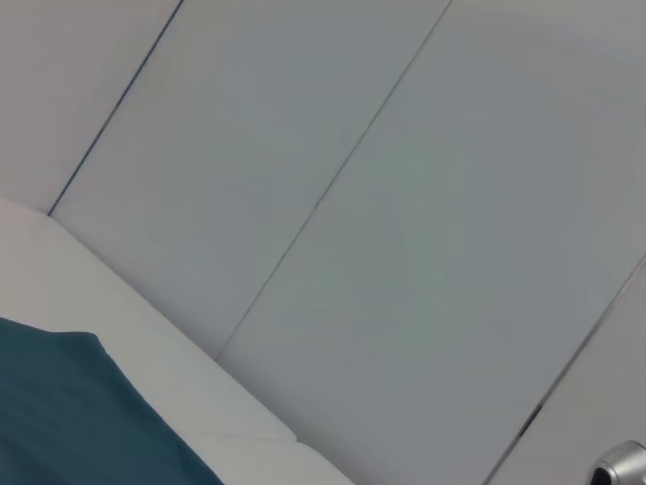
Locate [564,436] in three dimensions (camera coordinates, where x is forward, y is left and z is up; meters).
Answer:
(0.873, -0.259, -0.209)

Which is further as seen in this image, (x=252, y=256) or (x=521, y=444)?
(x=252, y=256)

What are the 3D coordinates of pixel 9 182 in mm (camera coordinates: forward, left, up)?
(1146, 449, 86)

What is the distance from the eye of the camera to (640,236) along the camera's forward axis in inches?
34.93

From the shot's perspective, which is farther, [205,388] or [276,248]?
[276,248]

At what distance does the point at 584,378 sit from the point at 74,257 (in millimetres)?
668

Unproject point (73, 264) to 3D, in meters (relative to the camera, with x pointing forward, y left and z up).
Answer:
(1.048, 0.329, -0.029)

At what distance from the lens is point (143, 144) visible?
3.895 ft

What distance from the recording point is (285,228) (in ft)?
3.503

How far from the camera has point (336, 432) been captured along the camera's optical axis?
3.204ft

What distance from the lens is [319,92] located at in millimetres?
1088

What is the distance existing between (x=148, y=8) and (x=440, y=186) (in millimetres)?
509

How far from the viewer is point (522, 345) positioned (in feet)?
2.991

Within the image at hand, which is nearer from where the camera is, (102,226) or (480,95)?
(480,95)

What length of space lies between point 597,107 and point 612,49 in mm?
69

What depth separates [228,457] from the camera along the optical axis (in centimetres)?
75.6

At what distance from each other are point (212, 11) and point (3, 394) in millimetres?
756

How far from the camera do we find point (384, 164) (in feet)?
3.376

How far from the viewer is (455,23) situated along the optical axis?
40.56 inches

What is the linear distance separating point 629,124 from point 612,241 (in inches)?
5.27

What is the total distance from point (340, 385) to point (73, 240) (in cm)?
46.8
